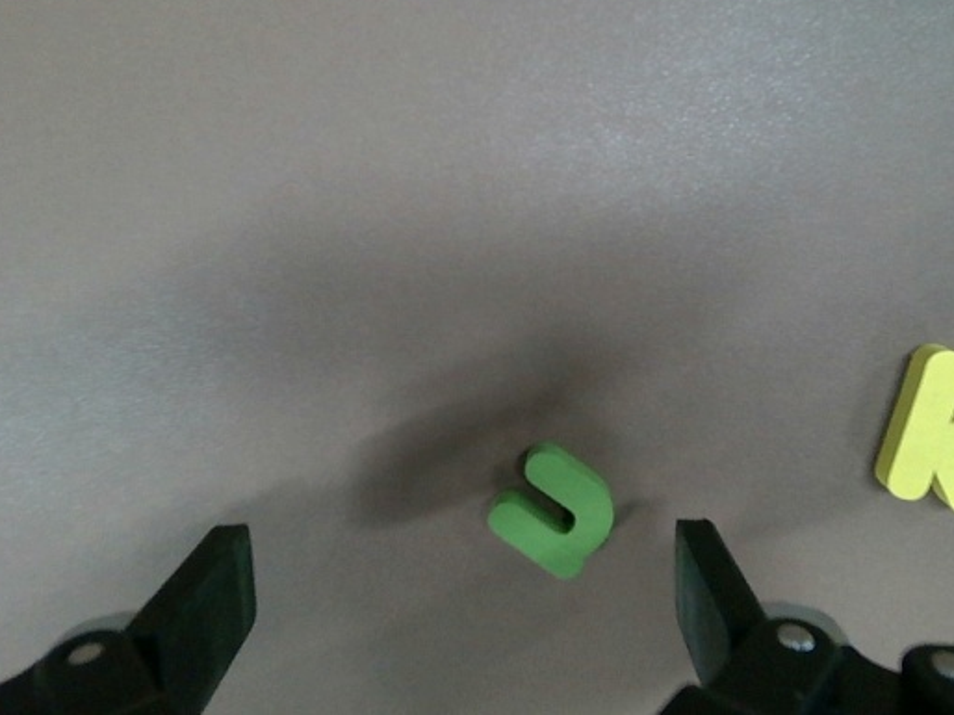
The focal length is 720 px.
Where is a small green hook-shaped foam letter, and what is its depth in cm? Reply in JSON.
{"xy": [555, 539], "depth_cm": 16.4}
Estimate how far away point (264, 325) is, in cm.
16.9
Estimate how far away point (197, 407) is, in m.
0.172
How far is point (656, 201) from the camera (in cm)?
15.9
